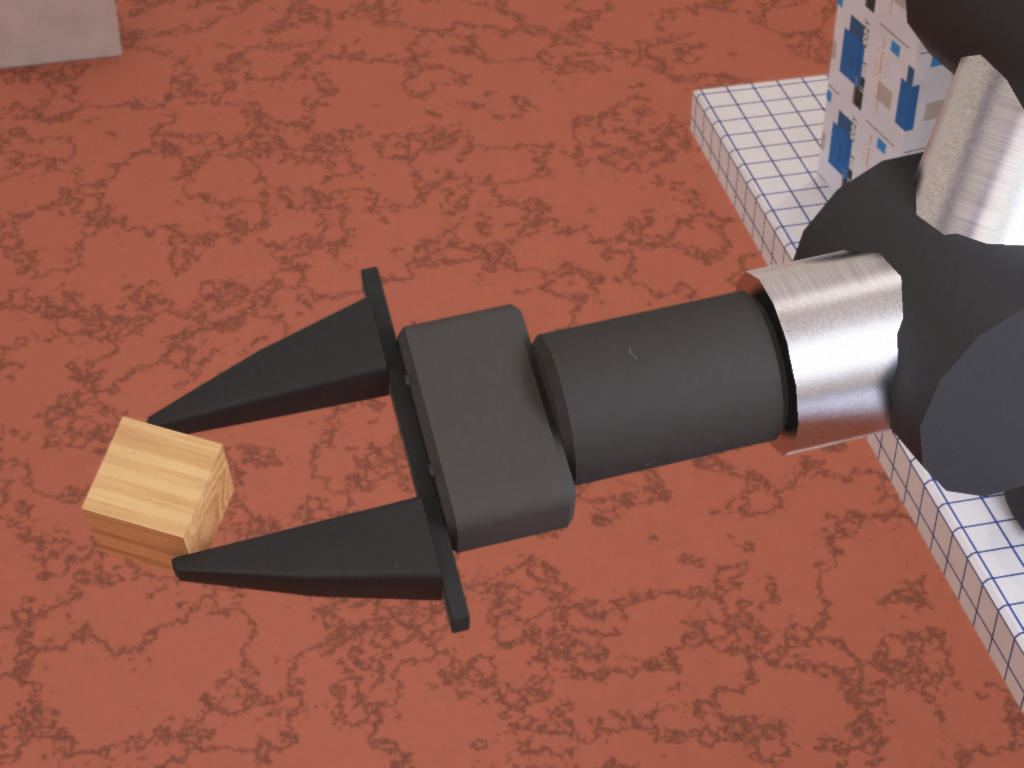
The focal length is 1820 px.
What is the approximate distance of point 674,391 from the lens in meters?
0.589

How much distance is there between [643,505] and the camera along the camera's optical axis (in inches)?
80.62

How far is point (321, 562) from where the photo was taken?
22.53 inches

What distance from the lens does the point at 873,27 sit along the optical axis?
0.911 meters

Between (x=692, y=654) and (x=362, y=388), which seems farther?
(x=692, y=654)

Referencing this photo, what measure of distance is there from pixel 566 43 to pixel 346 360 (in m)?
2.338

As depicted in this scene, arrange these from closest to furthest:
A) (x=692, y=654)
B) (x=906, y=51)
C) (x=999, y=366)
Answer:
1. (x=999, y=366)
2. (x=906, y=51)
3. (x=692, y=654)

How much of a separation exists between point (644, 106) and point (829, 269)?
2.155m

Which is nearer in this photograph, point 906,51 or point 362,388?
point 362,388

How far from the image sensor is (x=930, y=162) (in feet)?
2.015

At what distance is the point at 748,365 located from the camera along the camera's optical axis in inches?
23.32

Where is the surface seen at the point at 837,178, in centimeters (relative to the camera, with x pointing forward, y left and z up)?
(98.4, -17.6, 11.1)

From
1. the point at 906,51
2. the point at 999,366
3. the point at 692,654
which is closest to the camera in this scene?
the point at 999,366

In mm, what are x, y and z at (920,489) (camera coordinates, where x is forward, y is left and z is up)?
(817, -184, -47)

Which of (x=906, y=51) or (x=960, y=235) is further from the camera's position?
(x=906, y=51)

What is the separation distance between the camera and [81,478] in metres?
2.086

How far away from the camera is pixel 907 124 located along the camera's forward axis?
904 mm

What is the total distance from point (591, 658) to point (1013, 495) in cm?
111.8

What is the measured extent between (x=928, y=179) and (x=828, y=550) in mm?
1417

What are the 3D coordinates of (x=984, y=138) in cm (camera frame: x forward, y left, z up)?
(59.6, -15.5, 8.0)

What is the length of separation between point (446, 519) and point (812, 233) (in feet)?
0.553

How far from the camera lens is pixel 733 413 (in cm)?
59.5

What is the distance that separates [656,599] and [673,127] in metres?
0.964
